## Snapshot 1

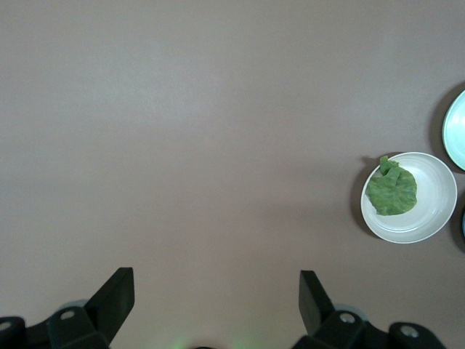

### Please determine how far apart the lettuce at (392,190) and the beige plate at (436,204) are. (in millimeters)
104

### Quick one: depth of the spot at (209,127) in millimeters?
596

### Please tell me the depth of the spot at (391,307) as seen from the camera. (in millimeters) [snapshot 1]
661

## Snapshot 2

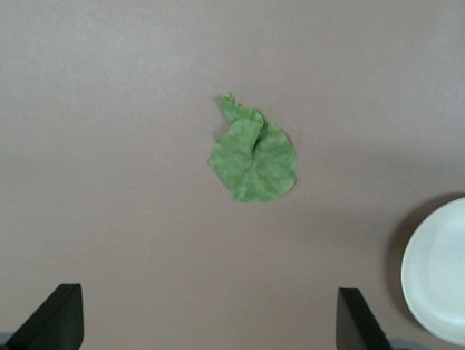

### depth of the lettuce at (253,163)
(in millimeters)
565

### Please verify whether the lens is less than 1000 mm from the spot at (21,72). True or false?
true

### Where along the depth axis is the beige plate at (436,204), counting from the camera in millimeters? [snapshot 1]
601

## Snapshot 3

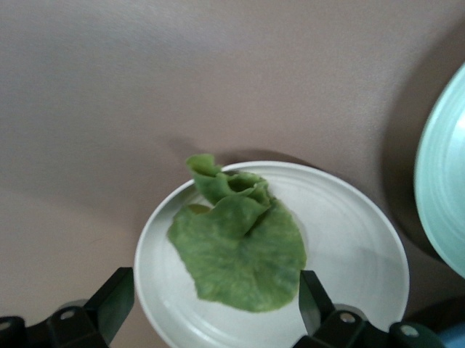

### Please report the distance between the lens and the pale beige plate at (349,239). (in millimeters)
207

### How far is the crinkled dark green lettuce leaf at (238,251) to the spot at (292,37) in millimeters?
153

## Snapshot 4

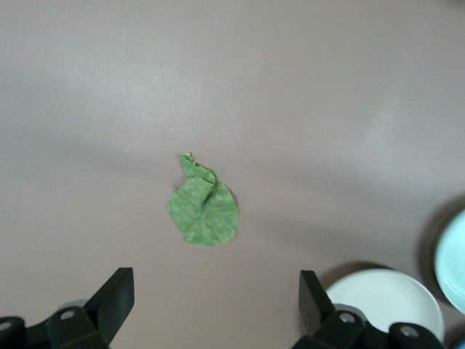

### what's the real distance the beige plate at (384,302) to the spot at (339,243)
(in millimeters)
121

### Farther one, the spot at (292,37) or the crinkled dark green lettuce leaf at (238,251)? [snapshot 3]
crinkled dark green lettuce leaf at (238,251)

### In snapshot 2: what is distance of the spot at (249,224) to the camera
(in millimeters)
585

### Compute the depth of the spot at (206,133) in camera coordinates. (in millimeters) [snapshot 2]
566

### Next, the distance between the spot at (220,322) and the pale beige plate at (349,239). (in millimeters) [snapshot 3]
132

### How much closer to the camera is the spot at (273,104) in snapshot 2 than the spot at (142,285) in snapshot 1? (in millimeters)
116

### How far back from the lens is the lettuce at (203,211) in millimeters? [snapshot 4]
434

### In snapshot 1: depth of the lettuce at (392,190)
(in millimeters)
594

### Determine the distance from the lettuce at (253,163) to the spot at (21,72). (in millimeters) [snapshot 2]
329

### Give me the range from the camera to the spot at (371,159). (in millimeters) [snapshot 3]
194

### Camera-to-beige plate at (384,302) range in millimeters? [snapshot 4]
441

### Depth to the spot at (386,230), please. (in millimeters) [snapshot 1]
613

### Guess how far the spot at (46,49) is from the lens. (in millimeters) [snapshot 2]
556

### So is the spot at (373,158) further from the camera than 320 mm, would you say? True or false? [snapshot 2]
true

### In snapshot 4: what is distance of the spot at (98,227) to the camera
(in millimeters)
452

